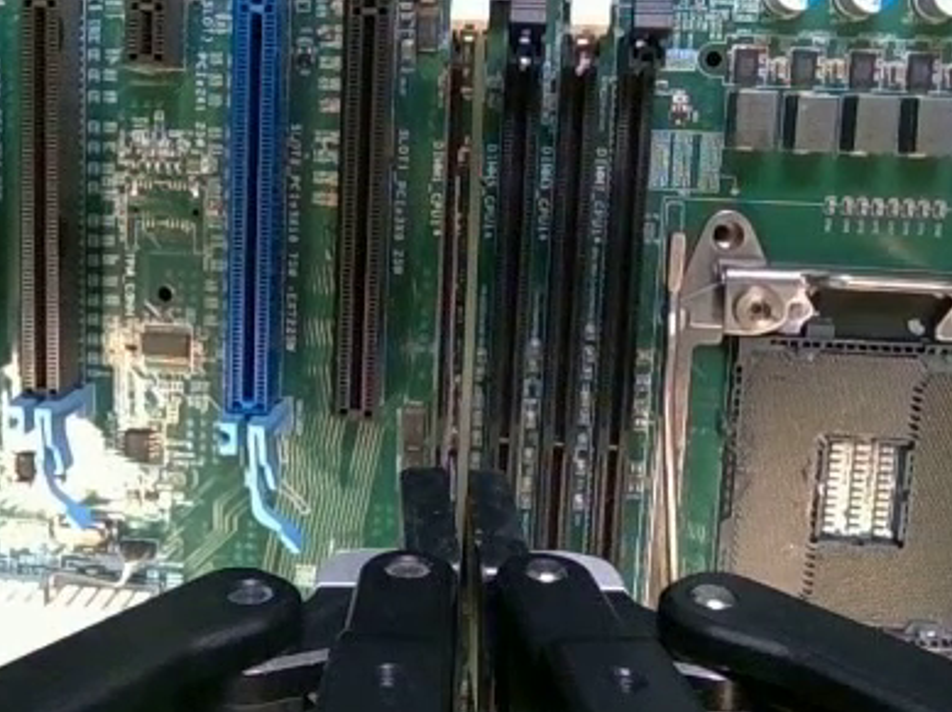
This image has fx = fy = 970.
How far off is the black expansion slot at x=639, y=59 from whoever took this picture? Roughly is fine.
About 162 millimetres
